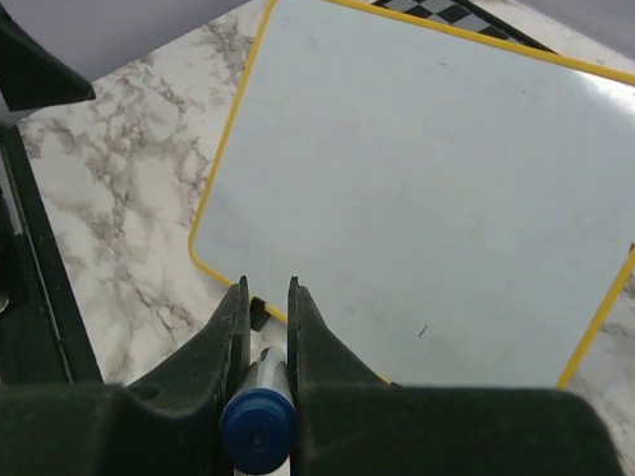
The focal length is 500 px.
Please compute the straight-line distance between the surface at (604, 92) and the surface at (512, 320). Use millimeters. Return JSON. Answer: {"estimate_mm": 168}
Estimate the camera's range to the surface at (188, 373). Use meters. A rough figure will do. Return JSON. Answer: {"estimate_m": 0.08}
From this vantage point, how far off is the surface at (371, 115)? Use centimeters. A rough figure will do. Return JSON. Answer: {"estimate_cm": 41}
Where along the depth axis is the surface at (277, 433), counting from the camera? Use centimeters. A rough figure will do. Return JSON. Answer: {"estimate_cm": 7}
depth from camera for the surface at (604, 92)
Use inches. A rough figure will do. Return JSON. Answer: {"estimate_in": 13}
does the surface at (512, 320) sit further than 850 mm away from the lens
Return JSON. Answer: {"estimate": false}
